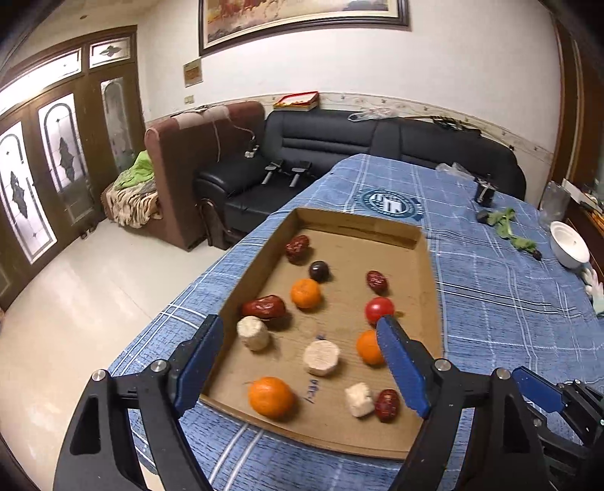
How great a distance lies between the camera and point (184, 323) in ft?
0.74

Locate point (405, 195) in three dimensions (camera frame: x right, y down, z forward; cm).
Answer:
(24.0, -13.4, 48.6)

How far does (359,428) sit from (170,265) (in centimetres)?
163.0

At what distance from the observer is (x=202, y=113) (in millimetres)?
1182

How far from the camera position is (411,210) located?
435mm

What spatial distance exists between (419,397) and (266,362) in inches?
6.60

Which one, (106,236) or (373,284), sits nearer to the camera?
(373,284)

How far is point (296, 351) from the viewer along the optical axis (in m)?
0.21

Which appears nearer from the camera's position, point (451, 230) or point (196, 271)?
point (451, 230)

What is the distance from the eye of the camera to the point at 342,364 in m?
0.20

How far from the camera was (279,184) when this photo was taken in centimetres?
137.5

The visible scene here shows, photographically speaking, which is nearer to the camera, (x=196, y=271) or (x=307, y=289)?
(x=307, y=289)

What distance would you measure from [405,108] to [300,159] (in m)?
0.82

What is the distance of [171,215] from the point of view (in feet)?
4.45

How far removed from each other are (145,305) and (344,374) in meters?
1.43

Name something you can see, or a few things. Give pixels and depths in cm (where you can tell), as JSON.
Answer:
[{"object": "red tomato", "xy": [379, 309], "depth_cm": 22.0}, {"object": "dark plum", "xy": [319, 271], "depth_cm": 27.5}, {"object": "brown armchair", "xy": [189, 159], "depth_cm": 123.9}, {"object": "black sofa", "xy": [340, 151], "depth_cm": 134.5}, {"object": "shallow cardboard tray", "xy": [430, 280], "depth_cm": 24.0}, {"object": "white bowl", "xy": [568, 244]}]

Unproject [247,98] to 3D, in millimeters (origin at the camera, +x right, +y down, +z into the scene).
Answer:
(-467, -1364, 1661)

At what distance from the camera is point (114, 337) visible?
1.00m
